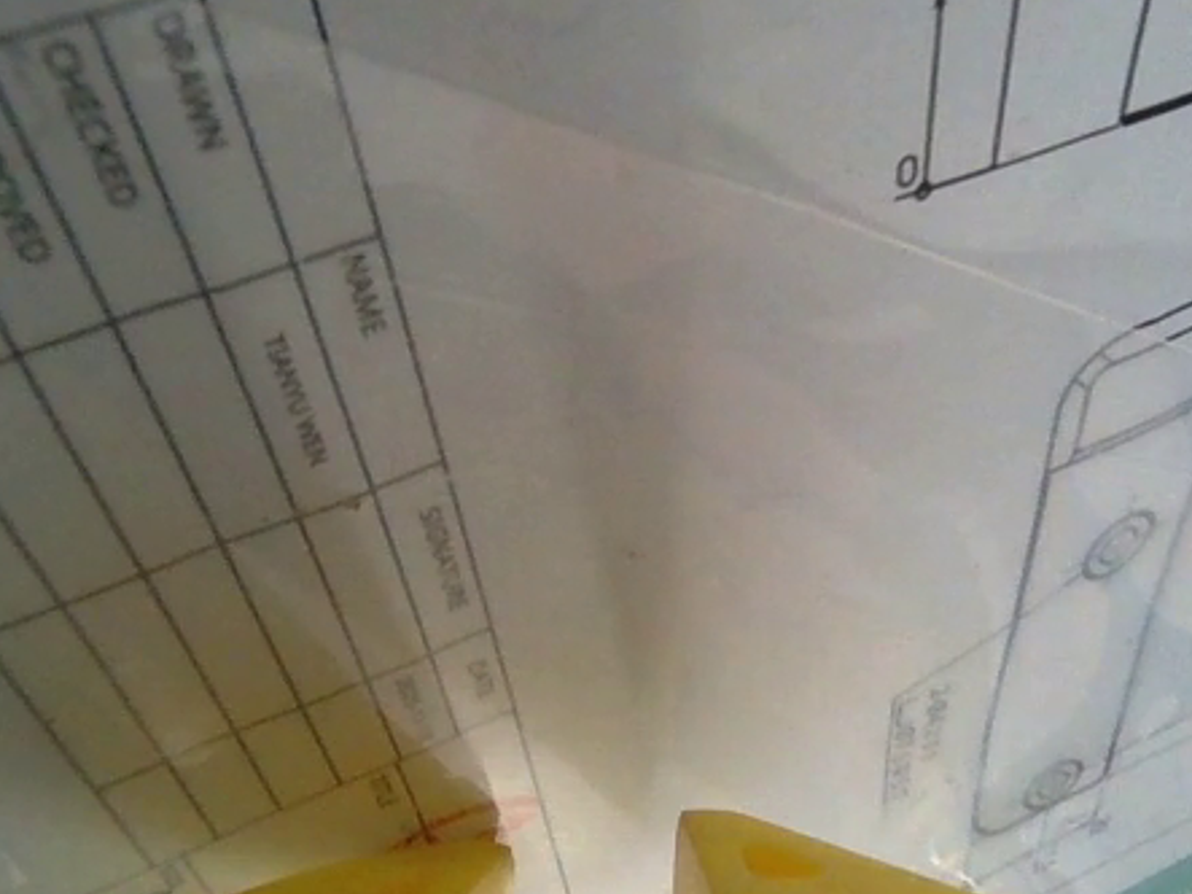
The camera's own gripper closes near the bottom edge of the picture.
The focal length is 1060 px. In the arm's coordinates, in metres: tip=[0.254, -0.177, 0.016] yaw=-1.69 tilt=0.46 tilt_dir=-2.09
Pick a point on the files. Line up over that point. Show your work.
Files: pixel (768, 499)
Spot straight below the gripper: (511, 750)
Gap right in the picture ≈ 0.026 m
Gap up in the picture ≈ 0.023 m
Picture right, in the arm's axes = (cos(yaw), sin(yaw)) = (cos(-1.69), sin(-1.69)) = (-0.119, -0.993)
Picture up, in the arm's axes = (-sin(yaw), cos(yaw)) = (0.993, -0.119)
Move = gap right · picture right + gap up · picture up = 0.026 · (-0.119, -0.993) + 0.023 · (0.993, -0.119) = (0.020, -0.029) m
Target = tip + move = (0.254, -0.177) + (0.020, -0.029) = (0.274, -0.206) m
Length of the move = √(0.020² + (-0.029)²) = 0.035 m
Lined up already (within 0.02 m)? 0.035 ≥ 0.02, so no
